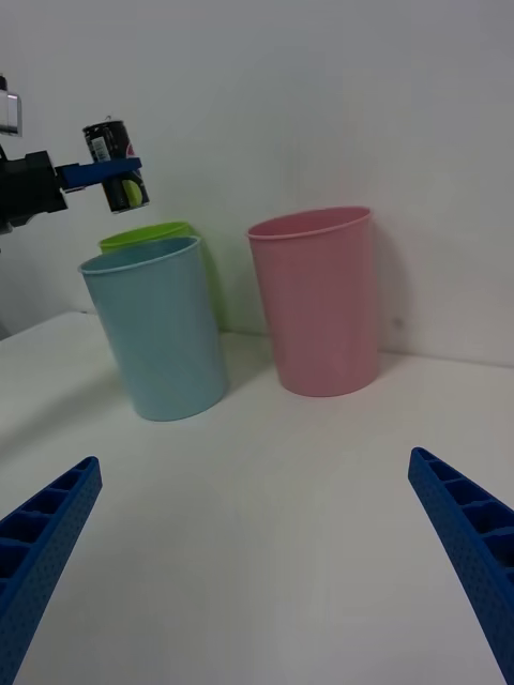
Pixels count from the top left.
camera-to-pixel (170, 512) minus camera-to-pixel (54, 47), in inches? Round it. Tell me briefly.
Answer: -12 inches, approximately.
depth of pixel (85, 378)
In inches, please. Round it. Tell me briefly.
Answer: About 29 inches.
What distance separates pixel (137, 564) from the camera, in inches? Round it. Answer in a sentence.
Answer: Pixel (137, 564) sits about 15 inches away.
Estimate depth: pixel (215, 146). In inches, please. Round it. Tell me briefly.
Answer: Looks like 25 inches.
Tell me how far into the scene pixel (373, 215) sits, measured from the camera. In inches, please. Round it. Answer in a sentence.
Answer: It's about 20 inches away.
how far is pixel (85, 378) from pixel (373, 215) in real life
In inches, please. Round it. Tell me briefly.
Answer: Somewhere around 21 inches.
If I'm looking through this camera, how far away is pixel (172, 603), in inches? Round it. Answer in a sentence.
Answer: It's roughly 13 inches from the lens.
